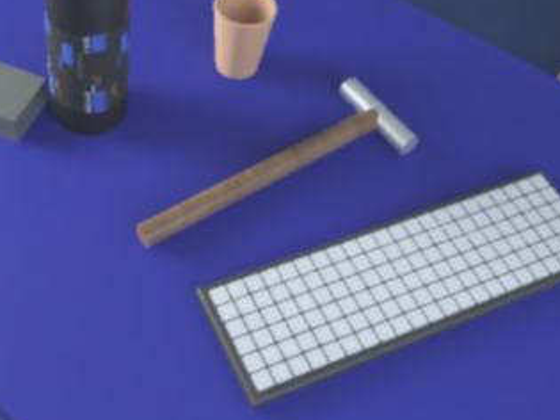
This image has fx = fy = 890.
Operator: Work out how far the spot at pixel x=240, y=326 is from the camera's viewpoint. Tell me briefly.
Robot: 86.5 cm.
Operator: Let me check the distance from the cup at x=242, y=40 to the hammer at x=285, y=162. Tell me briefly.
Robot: approx 15.7 cm
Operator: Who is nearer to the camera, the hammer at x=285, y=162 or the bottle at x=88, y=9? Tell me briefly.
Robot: Should be the bottle.
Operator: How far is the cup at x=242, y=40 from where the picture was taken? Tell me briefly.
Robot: Its depth is about 101.9 cm.
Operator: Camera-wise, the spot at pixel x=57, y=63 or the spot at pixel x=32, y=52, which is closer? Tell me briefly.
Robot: The spot at pixel x=57, y=63 is closer to the camera.
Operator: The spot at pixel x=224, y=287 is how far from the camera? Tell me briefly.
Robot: Roughly 88.8 cm.
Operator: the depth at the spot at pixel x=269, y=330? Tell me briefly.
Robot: 87.1 cm or so.
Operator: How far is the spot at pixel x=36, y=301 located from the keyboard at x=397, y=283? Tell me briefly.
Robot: Somewhere around 36.1 cm.
